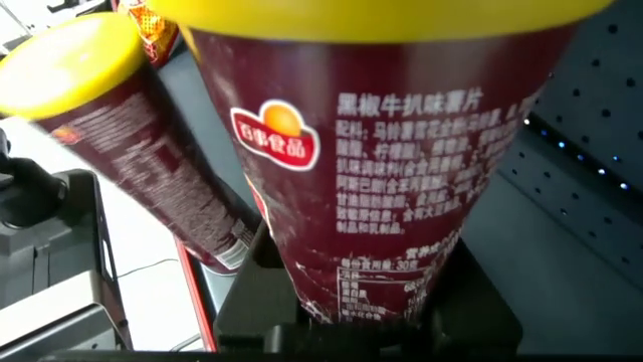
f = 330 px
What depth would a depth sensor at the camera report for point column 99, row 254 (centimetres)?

45.9 cm

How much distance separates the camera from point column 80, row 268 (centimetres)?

44.0 cm

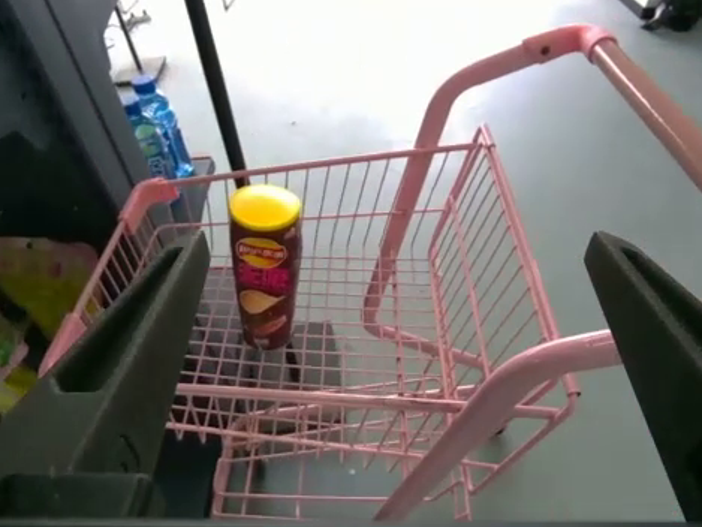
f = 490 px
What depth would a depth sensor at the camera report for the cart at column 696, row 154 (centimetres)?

31.9 cm

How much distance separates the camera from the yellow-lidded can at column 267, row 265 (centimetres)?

45.4 cm

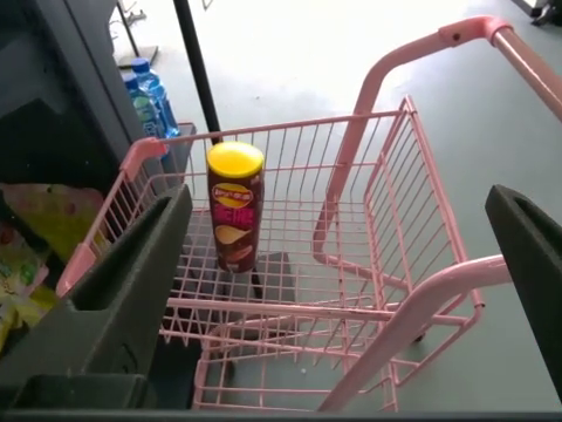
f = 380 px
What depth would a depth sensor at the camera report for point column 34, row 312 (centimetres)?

50.2 cm

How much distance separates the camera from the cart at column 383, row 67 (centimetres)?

48.7 cm

